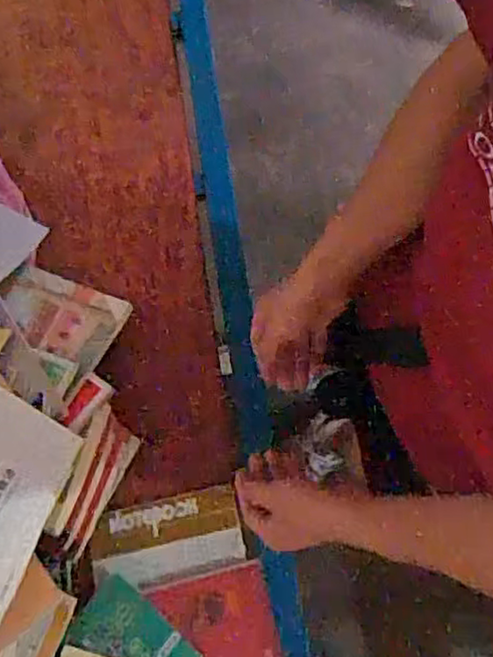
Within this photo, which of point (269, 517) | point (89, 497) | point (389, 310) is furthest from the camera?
point (89, 497)

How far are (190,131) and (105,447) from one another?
475 millimetres

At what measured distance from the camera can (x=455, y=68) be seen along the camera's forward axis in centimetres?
41.2

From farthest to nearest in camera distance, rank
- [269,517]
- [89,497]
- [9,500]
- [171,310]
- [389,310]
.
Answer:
1. [171,310]
2. [89,497]
3. [9,500]
4. [269,517]
5. [389,310]

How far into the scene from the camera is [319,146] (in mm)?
891

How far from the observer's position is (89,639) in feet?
2.609

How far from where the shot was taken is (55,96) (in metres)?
1.023

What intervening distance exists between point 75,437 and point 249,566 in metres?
0.291

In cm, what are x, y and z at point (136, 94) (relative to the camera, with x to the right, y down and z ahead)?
(-18.3, -38.9, 101.6)

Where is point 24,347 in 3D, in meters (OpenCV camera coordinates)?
(-0.288, 0.021, 0.839)

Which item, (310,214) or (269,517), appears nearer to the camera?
(269,517)

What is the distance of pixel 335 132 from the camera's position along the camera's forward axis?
87.6 centimetres

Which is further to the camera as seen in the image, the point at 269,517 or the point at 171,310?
the point at 171,310

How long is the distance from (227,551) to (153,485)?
128 mm

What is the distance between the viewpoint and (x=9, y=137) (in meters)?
0.954

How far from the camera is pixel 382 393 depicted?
579 millimetres

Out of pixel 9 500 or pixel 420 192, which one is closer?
pixel 420 192

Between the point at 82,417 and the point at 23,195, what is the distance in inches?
14.05

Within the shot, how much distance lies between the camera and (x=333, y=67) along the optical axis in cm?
82.9

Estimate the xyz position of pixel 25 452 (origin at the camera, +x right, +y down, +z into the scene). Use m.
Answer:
(-0.250, 0.135, 0.751)

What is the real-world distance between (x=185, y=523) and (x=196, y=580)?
0.224ft

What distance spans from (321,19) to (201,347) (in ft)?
1.561

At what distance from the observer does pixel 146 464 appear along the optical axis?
89.0cm
